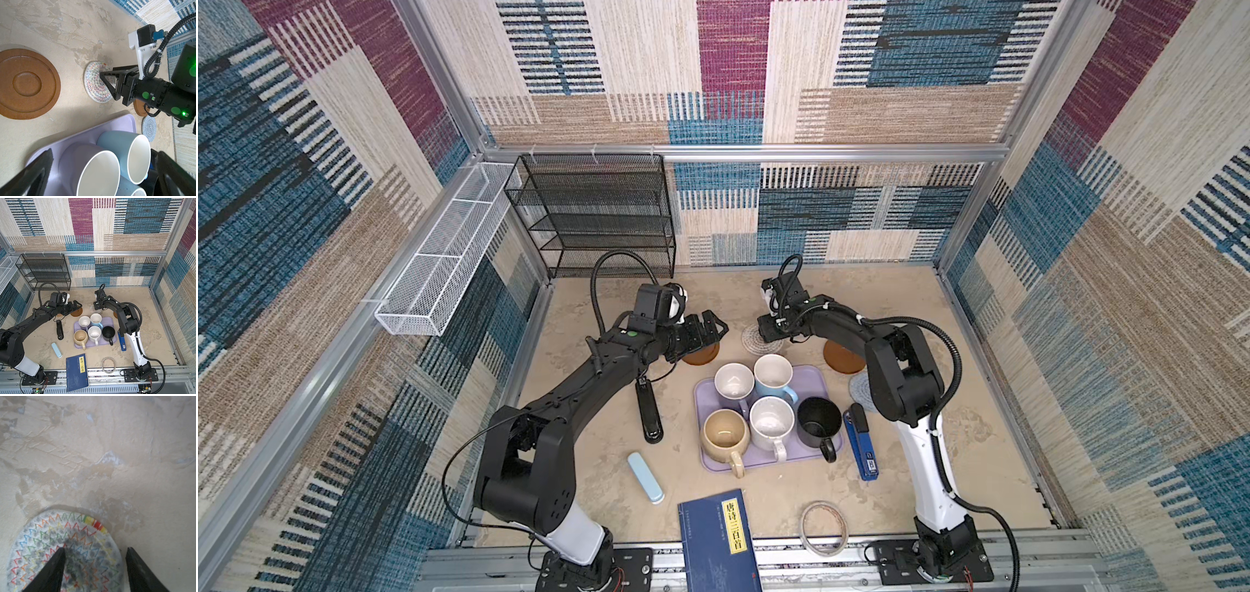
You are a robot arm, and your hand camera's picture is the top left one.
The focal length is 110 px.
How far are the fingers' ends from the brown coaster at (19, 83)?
roughly 18 centimetres
